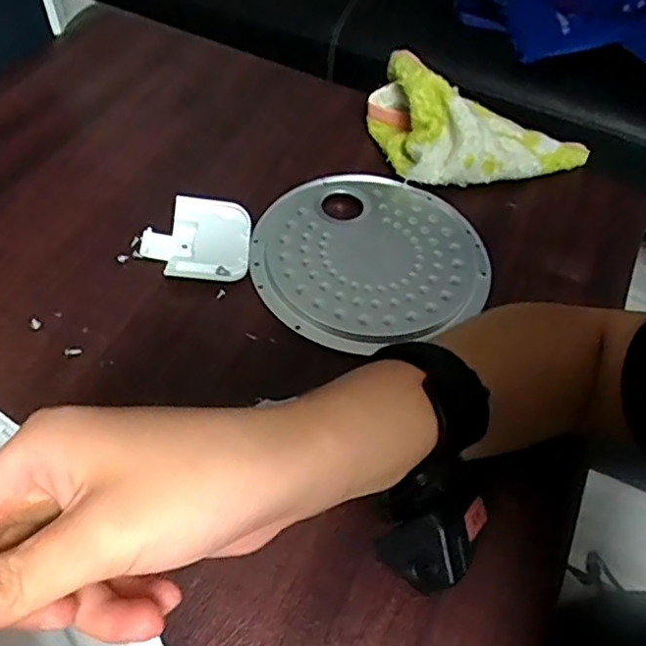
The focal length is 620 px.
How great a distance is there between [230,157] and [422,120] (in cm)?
18.4

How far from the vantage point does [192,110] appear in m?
0.600

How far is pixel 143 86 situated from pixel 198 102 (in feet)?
0.197

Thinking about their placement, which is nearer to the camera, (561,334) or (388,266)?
(561,334)

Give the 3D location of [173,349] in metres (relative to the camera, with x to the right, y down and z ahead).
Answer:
(-0.104, 0.018, 0.431)

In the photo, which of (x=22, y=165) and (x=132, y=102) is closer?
(x=22, y=165)

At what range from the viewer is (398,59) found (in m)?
0.546

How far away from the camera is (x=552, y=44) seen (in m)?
1.378

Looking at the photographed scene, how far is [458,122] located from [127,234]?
0.949 feet

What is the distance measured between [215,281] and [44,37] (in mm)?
390

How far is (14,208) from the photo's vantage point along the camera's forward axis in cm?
50.2

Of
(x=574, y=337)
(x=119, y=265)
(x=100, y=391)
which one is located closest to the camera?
(x=574, y=337)

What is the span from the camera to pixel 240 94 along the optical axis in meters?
0.620

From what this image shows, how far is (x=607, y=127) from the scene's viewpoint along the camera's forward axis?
4.104 ft

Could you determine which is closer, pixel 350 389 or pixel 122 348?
pixel 350 389

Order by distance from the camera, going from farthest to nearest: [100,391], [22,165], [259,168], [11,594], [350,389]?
[259,168]
[22,165]
[100,391]
[350,389]
[11,594]

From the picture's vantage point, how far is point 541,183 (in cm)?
54.6

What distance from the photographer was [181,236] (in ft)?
1.587

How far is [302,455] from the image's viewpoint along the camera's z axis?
205 mm

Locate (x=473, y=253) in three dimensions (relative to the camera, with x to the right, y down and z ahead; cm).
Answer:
(12.0, -5.5, 49.6)

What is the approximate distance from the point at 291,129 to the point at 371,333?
11.20 inches

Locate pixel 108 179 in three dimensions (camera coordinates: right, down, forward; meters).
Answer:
(-0.183, -0.123, 0.533)

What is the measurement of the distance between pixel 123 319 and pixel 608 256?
1.654 feet
